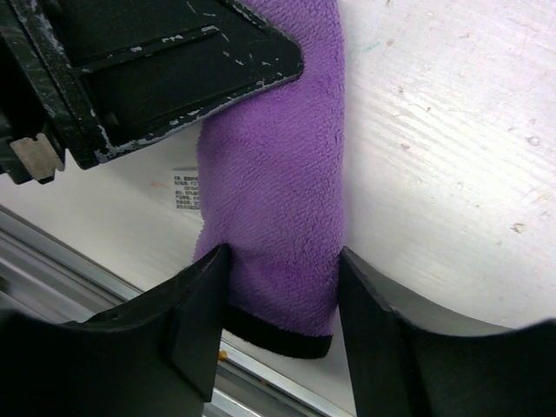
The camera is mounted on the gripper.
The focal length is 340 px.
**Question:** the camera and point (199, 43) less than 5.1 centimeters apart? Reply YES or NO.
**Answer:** NO

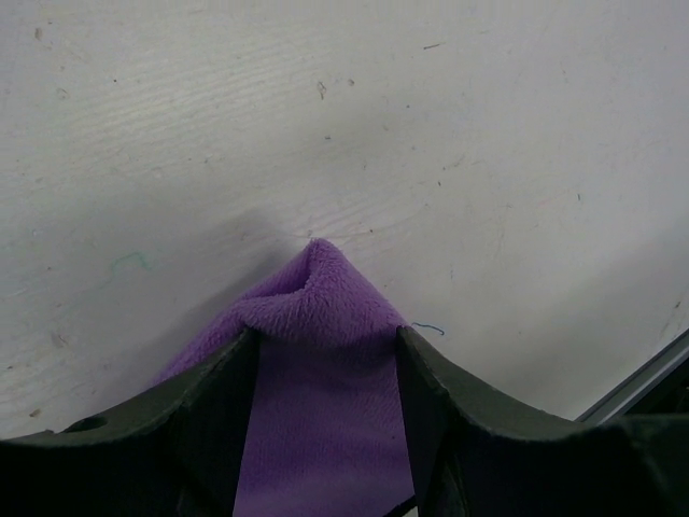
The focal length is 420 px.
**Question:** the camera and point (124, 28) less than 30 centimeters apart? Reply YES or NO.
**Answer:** YES

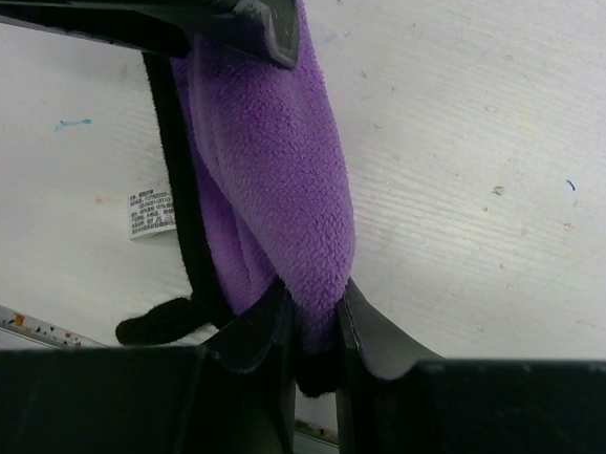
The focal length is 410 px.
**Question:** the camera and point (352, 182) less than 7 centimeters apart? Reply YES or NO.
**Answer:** NO

